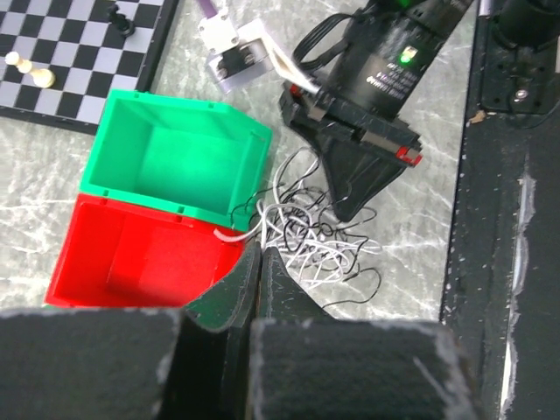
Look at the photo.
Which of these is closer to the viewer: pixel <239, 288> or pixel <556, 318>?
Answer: Pixel <239, 288>
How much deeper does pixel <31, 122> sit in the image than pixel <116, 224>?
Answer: About 7 centimeters
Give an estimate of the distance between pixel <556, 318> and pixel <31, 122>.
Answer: About 69 centimeters
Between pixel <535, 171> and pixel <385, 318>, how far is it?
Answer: About 22 centimeters
